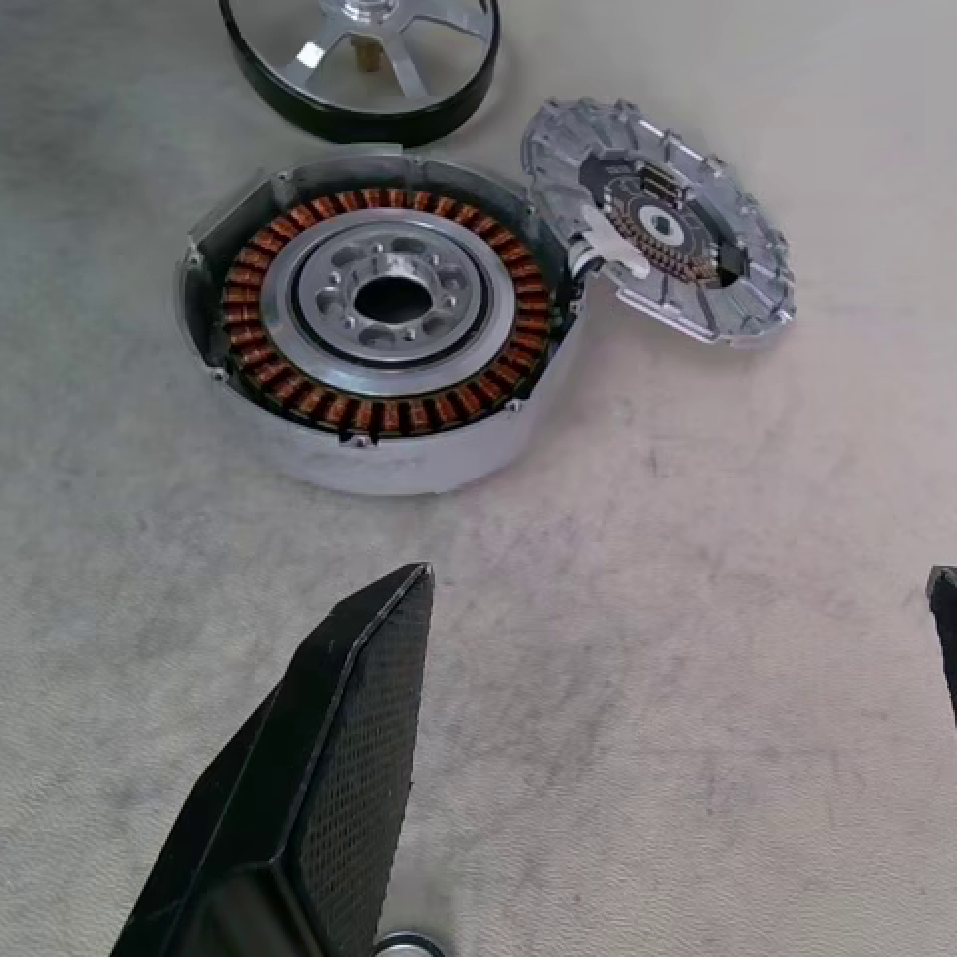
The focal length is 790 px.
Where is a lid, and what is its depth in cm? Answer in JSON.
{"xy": [648, 210], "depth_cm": 22.9}
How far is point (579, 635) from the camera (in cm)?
17.4
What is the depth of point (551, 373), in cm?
18.7
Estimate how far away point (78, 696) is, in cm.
14.9
